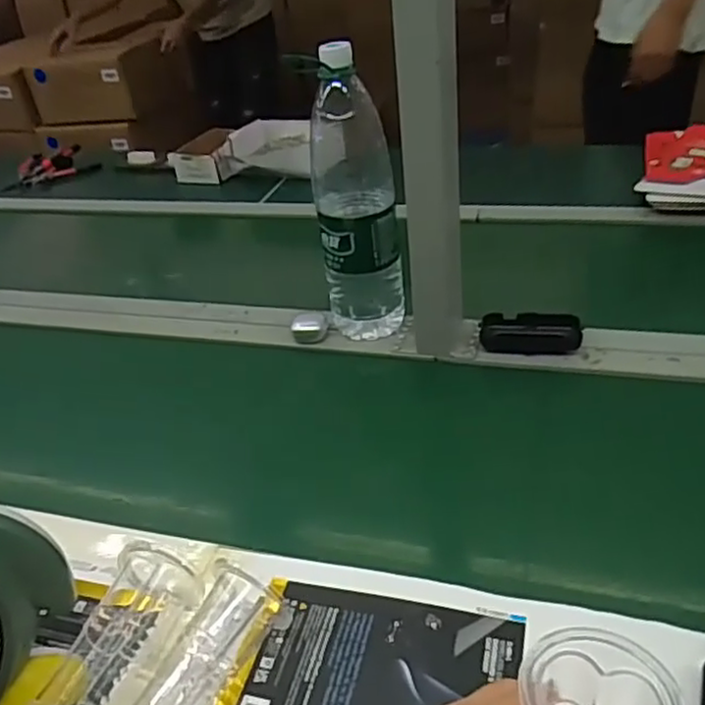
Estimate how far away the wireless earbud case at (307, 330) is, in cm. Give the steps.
Endpoints: (290, 327), (328, 327)
True span ~ 4.8 cm
Span in the image = 328 - 290 = 38 px
Focal length ~ 680 px
Depth = focal length * true span / span in the image = 680 * 4.8 / 38 = 85.9 cm
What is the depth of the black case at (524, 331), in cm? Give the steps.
Endpoints: (478, 334), (582, 334)
True span ~ 12.1 cm
Span in the image = 582 - 478 = 104 px
Depth = focal length * true span / span in the image = 680 * 12.1 / 104 = 79.1 cm
